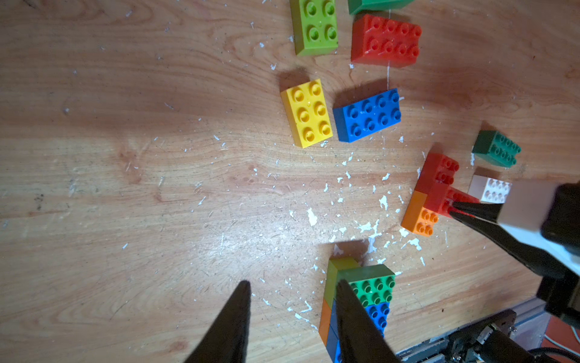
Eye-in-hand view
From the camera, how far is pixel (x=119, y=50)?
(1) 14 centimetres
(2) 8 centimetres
1
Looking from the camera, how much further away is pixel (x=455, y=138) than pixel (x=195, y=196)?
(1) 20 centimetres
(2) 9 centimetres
2
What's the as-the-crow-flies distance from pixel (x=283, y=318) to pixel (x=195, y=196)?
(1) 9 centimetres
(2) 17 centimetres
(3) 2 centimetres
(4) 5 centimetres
2
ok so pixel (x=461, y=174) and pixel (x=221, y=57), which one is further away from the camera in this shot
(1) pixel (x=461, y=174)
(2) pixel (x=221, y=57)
1
